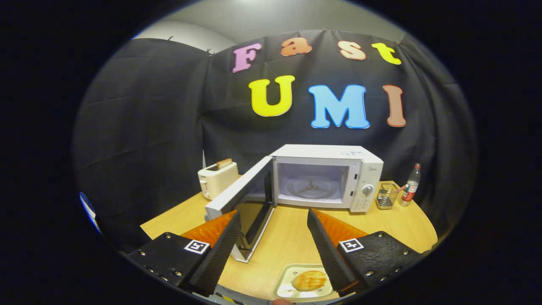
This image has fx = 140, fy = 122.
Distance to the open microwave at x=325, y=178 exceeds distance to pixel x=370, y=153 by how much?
About 208 millimetres
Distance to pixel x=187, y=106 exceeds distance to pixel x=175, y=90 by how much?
About 137 millimetres
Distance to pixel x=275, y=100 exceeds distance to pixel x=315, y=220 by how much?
About 681 millimetres
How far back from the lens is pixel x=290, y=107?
About 780 millimetres
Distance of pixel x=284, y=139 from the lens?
About 840 millimetres
